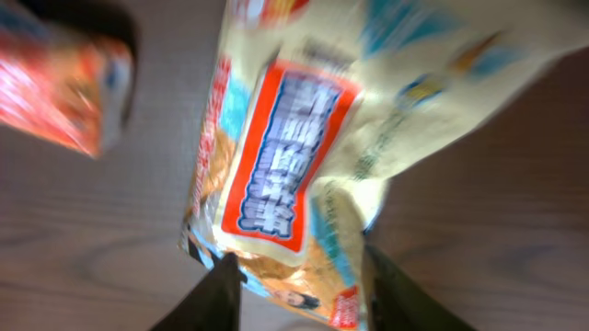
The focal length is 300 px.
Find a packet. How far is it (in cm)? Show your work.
Location: (66, 68)
Edges: (36, 134), (72, 31)
Apparent size = √((72 - 36)² + (134 - 31)²) = 109 px
Actual size ≈ 4.9 cm
Distance = focal length · actual size / apparent size = 300 · 4.9 / 109 = 13.5 cm
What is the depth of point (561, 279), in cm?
22.8
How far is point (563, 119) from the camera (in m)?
0.165
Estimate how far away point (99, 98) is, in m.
0.138
